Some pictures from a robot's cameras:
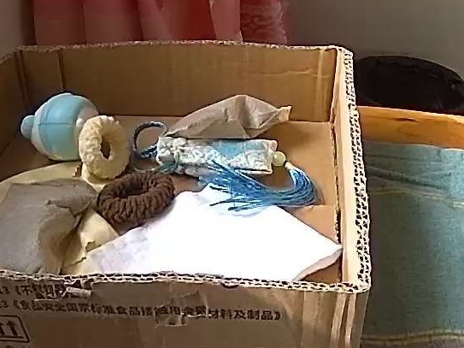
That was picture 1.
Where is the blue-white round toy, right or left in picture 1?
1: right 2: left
2
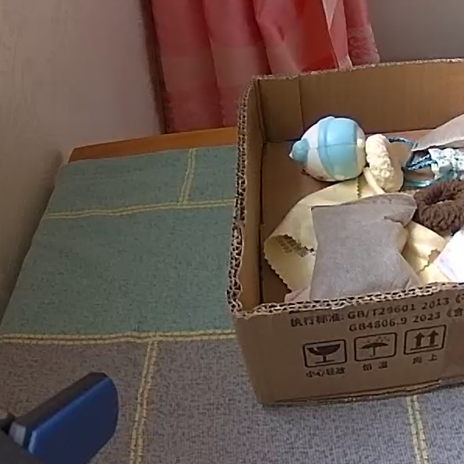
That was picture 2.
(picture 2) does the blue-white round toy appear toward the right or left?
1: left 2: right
2
